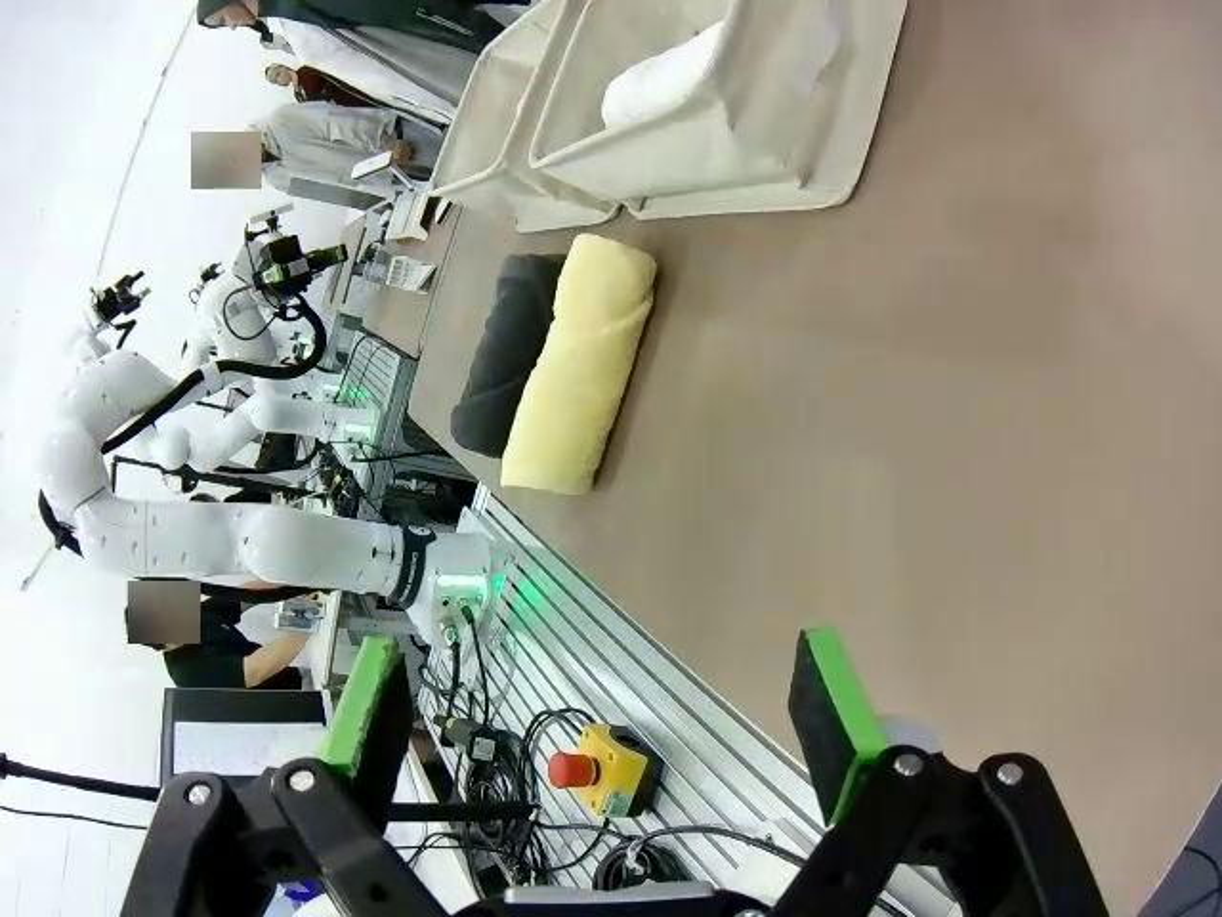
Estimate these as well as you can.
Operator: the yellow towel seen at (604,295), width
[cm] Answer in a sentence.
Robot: Side to side, the width of the yellow towel seen at (604,295) is about 7.2 cm.
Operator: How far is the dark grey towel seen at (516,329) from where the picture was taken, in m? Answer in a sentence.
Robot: The dark grey towel seen at (516,329) lies at roughly 0.675 m from the camera.
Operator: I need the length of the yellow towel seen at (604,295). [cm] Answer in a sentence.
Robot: Measured along its longest side, the yellow towel seen at (604,295) is about 20.8 cm.
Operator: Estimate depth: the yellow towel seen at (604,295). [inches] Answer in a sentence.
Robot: From where the picture was taken, the yellow towel seen at (604,295) is about 21.3 in away.
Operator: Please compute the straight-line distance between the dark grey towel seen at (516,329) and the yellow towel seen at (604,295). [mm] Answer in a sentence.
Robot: The distance from the dark grey towel seen at (516,329) to the yellow towel seen at (604,295) is 161 mm.
